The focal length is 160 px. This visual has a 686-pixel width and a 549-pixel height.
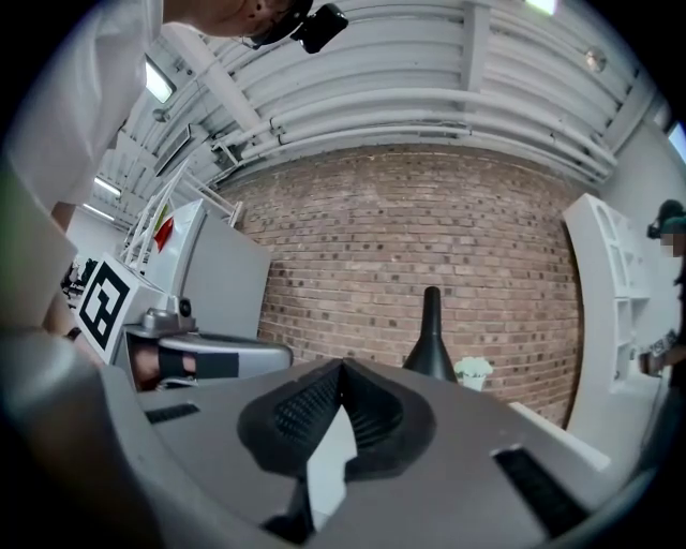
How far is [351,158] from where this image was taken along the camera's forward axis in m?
1.153

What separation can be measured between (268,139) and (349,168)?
2.848 feet

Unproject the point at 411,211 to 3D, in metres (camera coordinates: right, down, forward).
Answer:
(0.405, -0.389, 0.901)

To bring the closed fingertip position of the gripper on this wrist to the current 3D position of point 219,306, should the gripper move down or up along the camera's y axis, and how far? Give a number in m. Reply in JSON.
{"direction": "down", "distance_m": 0.085}

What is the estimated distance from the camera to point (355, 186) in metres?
1.054

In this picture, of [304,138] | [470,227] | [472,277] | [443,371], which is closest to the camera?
[443,371]

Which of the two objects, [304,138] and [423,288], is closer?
[423,288]

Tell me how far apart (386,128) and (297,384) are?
148.4cm

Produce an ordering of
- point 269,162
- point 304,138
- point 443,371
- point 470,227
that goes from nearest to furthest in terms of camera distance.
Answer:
point 443,371 → point 470,227 → point 304,138 → point 269,162

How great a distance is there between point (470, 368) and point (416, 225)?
2.470 ft

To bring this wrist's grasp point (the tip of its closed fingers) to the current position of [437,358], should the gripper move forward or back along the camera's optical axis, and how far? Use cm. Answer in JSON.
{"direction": "forward", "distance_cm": 15.0}

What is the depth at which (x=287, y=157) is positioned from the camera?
1.381 meters

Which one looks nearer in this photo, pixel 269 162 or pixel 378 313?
pixel 378 313

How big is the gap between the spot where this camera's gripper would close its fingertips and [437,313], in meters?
0.318

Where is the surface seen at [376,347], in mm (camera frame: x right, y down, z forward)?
(163, 361, 763)

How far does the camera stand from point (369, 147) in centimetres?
114.8

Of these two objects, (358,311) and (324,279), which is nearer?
(358,311)

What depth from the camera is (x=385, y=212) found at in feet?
3.083

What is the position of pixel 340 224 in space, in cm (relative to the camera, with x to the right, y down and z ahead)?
(-2.5, -32.5, 99.5)

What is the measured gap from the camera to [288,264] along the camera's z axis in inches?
39.97

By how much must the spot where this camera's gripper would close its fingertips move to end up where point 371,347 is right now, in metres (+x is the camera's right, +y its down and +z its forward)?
(0.144, 0.310, 0.663)

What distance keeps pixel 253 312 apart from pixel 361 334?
24.42 inches

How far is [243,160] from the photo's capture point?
1.286 meters

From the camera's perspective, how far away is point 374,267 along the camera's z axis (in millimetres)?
870

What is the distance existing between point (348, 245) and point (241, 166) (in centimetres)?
177.6

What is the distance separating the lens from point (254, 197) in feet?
4.354

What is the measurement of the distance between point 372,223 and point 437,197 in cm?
46.1
